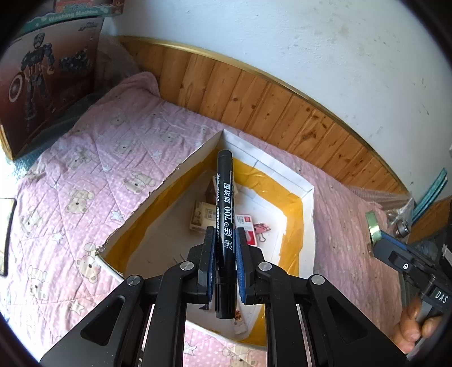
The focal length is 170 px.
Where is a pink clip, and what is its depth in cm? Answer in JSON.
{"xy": [261, 227], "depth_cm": 35.2}
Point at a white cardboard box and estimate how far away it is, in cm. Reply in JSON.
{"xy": [306, 198], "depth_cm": 32.8}
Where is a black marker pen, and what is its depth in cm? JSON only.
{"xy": [225, 198], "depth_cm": 13.1}
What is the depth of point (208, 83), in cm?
51.1
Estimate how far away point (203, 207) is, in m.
0.313
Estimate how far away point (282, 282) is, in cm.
6.6
